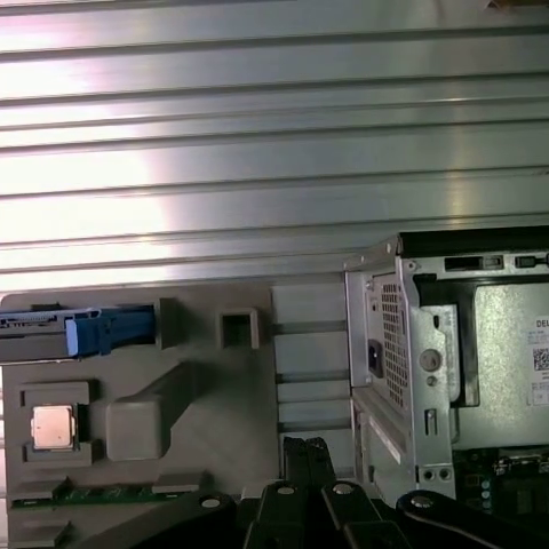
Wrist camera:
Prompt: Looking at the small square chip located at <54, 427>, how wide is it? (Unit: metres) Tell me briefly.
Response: Something like 0.033 meters.

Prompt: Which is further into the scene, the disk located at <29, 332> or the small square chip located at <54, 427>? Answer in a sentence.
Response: I'd go with the small square chip.

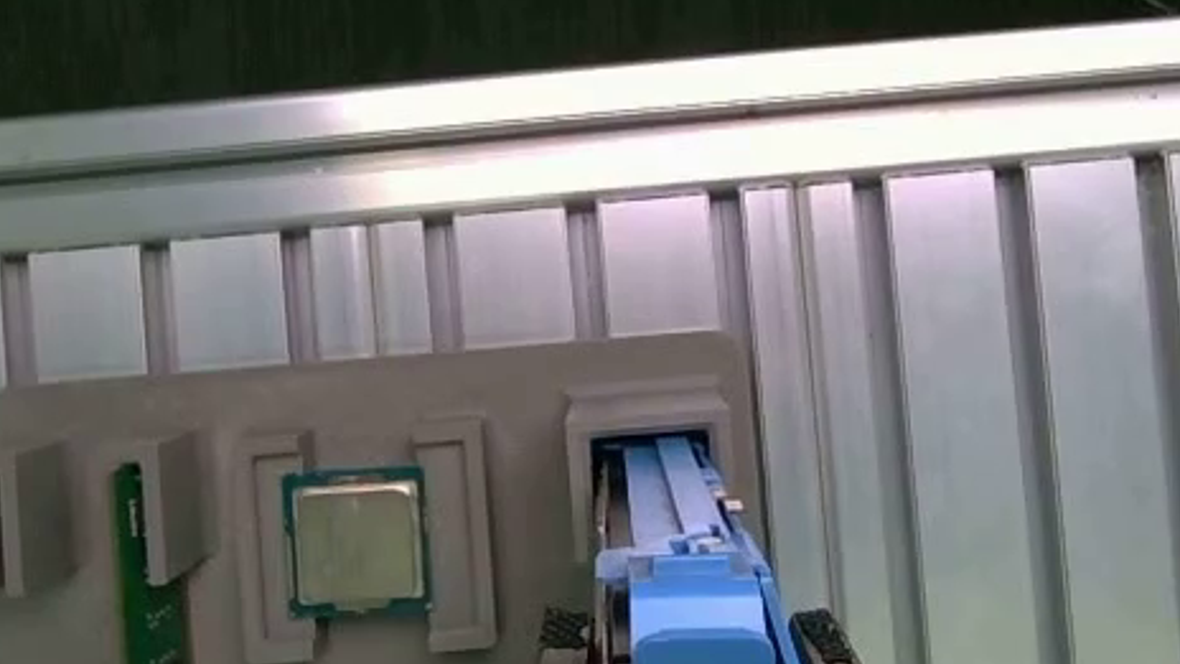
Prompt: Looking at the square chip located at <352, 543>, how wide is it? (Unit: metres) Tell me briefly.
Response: Something like 0.036 meters.

